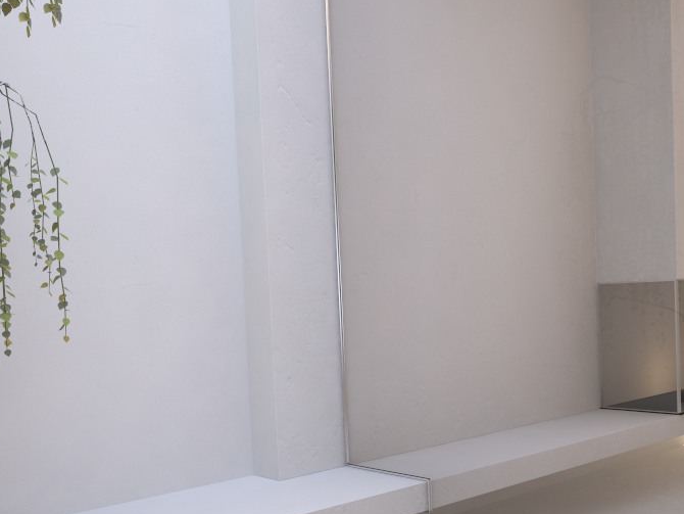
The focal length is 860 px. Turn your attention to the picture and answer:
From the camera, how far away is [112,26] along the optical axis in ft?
10.5

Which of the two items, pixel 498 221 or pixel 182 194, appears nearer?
pixel 498 221

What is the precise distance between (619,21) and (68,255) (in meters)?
1.89

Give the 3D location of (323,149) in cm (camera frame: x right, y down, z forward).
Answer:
(-7, -40, 341)

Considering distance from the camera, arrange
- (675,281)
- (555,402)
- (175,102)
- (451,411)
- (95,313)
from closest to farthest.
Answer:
(675,281) → (555,402) → (451,411) → (95,313) → (175,102)

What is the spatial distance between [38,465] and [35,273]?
611 mm

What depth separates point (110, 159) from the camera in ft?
10.4

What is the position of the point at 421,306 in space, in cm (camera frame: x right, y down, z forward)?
(28, 17, 300)

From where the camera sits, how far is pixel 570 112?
7.98ft

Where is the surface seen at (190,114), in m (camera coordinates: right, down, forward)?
(-0.53, -0.50, 3.34)

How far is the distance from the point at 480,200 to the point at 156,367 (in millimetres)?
1288

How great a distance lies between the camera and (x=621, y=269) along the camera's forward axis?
7.46 feet

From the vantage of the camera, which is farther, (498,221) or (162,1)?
(162,1)

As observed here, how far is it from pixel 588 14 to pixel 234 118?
1504 mm

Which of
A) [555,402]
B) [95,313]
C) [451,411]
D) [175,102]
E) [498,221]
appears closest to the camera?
[555,402]

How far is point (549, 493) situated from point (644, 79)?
4.04 ft

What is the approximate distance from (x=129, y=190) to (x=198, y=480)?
41.6 inches

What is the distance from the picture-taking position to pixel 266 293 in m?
3.27

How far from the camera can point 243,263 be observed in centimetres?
340

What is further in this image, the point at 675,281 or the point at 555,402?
the point at 555,402

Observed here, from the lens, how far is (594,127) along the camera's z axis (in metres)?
2.36

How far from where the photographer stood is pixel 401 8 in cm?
307

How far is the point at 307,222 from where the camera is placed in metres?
3.35
